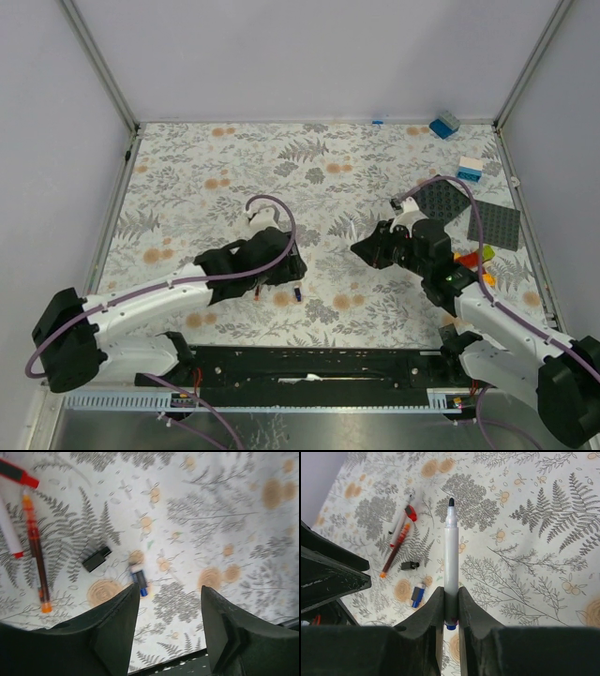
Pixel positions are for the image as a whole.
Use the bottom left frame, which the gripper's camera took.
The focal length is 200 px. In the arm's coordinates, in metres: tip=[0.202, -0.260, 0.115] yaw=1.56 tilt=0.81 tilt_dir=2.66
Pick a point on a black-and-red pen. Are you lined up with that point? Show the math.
Black-and-red pen: pixel (13, 471)
Spot straight below the gripper: (132, 567)
Offset right in the image ≈ -0.105 m
Offset up in the image ≈ 0.094 m
Image right, in the arm's axes = (cos(yaw), sin(yaw)) = (cos(1.56), sin(1.56)) = (0.011, 1.000)
Image up, in the arm's axes = (-sin(yaw), cos(yaw)) = (-1.000, 0.011)
Move = offset right × image right + offset up × image up = -0.105 × (0.011, 1.000) + 0.094 × (-1.000, 0.011) = (-0.095, -0.104) m
Goal = tip + move = (0.202, -0.260) + (-0.095, -0.104) = (0.107, -0.364) m
Length of the move = √((-0.095)² + (-0.104)²) = 0.141 m
Lined up (within 0.02 m)? 0.141 ≥ 0.02, so no
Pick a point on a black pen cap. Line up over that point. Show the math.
Black pen cap: pixel (97, 558)
Spot straight below the gripper: (132, 567)
Offset right in the image ≈ -0.041 m
Offset up in the image ≈ 0.015 m
Image right, in the arm's axes = (cos(yaw), sin(yaw)) = (cos(1.56), sin(1.56)) = (0.011, 1.000)
Image up, in the arm's axes = (-sin(yaw), cos(yaw)) = (-1.000, 0.011)
Move = offset right × image right + offset up × image up = -0.041 × (0.011, 1.000) + 0.015 × (-1.000, 0.011) = (-0.015, -0.041) m
Goal = tip + move = (0.202, -0.260) + (-0.015, -0.041) = (0.187, -0.301) m
Length of the move = √((-0.015)² + (-0.041)²) = 0.044 m
Lined up to begin with (within 0.02 m)? 0.044 ≥ 0.02, so no
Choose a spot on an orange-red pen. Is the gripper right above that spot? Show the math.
Orange-red pen: pixel (36, 552)
Spot straight below the gripper: (132, 567)
Offset right in the image ≈ -0.095 m
Offset up in the image ≈ 0.023 m
Image right, in the arm's axes = (cos(yaw), sin(yaw)) = (cos(1.56), sin(1.56)) = (0.011, 1.000)
Image up, in the arm's axes = (-sin(yaw), cos(yaw)) = (-1.000, 0.011)
Move = offset right × image right + offset up × image up = -0.095 × (0.011, 1.000) + 0.023 × (-1.000, 0.011) = (-0.024, -0.095) m
Goal = tip + move = (0.202, -0.260) + (-0.024, -0.095) = (0.178, -0.355) m
Length of the move = √((-0.024)² + (-0.095)²) = 0.098 m
Lined up (within 0.02 m)? 0.098 ≥ 0.02, so no
